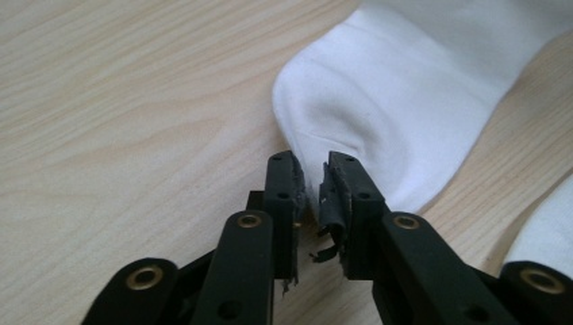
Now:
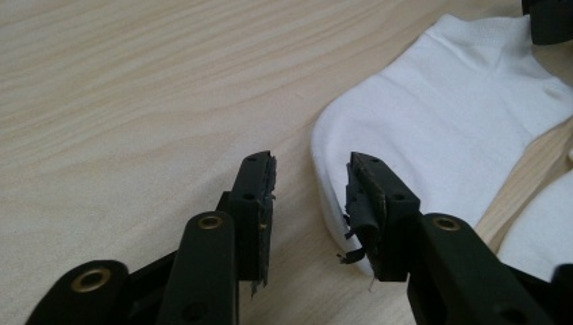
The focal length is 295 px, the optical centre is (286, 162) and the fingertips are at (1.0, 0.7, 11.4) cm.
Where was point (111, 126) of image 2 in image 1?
[108, 118]
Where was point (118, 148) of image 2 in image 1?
[113, 138]
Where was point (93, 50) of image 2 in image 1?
[95, 48]
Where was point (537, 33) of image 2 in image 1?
out of view
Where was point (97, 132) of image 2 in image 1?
[96, 124]
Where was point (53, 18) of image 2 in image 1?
[62, 21]
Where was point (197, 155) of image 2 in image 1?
[187, 141]
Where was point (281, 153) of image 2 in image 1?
[270, 136]
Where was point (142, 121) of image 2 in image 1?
[136, 111]
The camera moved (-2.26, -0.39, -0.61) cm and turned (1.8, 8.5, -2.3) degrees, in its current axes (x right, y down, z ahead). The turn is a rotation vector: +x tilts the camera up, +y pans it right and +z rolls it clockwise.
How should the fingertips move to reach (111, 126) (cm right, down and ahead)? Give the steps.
Match in image 1: (108, 118)
Lens distortion: small
Without the rotation = (108, 118) rotated by (-1.8, -8.5, 2.3) degrees = (45, 114)
Shift in x = 45 − 111 = -66 px
Pixels from centre = 45 − 286 = -241 px
Depth = (focal length × move right − pixels from centre × move ahead) / shift = (295 × (-2.26) − (-241) × (-0.61)) / (-66) = (-666.7 − 147.01) / (-66) = -813.71 / (-66) = 12.3 cm
Right of the camera = (x − centre x) × depth / focal length = (111 − 286) × 12.3 / 295 = -7.3 cm
Down from the camera = (y − centre y) × depth / focal length = (126 − 162) × 12.3 / 295 = -1.5 cm
Offset = (right, down, depth) − fingertips = (-7.3, -1.5, 12.3) − (1.0, 0.7, 11.4) = (-8.3, -2.2, 0.9) cm
Between the fingers? no
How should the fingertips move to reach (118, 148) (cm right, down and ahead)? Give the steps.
Match in image 1: (113, 138)
Lens distortion: small
Without the rotation = (113, 138) rotated by (-1.8, -8.5, 2.3) degrees = (50, 137)
Shift in x = 50 − 118 = -68 px
Pixels from centre = 50 − 286 = -236 px
Depth = (focal length × move right − pixels from centre × move ahead) / shift = (295 × (-2.26) − (-236) × (-0.61)) / (-68) = (-666.7 − 143.96) / (-68) = -810.66 / (-68) = 11.9 cm
Right of the camera = (x − centre x) × depth / focal length = (118 − 286) × 11.9 / 295 = -6.8 cm
Down from the camera = (y − centre y) × depth / focal length = (148 − 162) × 11.9 / 295 = -0.6 cm
Offset = (right, down, depth) − fingertips = (-6.8, -0.6, 11.9) − (1.0, 0.7, 11.4) = (-7.8, -1.3, 0.5) cm
Between the fingers? no
